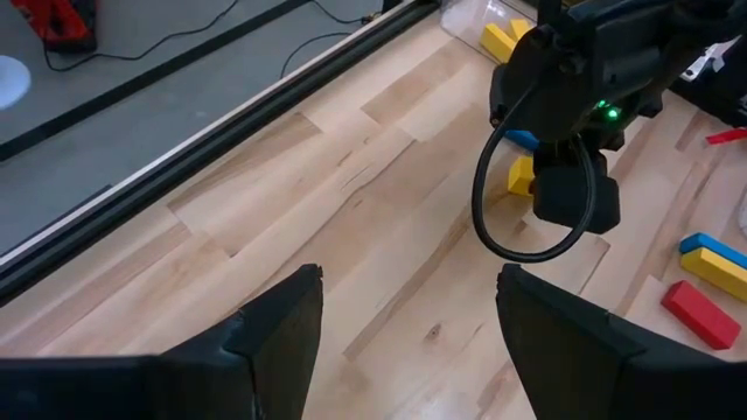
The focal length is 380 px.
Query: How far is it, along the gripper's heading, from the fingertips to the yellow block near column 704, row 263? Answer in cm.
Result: That'd be 23.7 cm.
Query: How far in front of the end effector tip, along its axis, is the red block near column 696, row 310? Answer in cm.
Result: Around 20.7 cm forward.
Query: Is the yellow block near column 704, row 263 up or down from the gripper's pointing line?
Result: It's down.
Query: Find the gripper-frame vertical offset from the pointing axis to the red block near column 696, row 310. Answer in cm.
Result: Go 15.3 cm down.
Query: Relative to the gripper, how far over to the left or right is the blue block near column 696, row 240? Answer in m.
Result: Best guess: 0.316 m to the right.
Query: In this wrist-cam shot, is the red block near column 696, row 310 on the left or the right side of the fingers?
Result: Right, as far as I can tell.
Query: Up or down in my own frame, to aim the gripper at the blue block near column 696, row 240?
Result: The gripper should go down.
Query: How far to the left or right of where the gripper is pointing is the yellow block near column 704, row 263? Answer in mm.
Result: Looks like 314 mm to the right.
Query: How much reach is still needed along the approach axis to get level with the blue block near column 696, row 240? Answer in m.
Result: Approx. 0.255 m.
